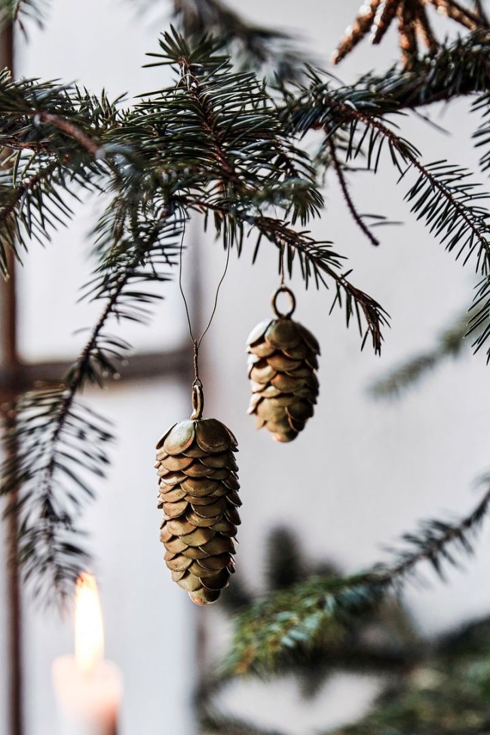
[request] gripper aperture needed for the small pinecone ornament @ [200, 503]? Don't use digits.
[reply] Three centimetres
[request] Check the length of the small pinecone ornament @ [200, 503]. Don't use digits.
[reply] Eight centimetres
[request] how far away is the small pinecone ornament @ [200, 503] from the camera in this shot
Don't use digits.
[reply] Forty-three centimetres
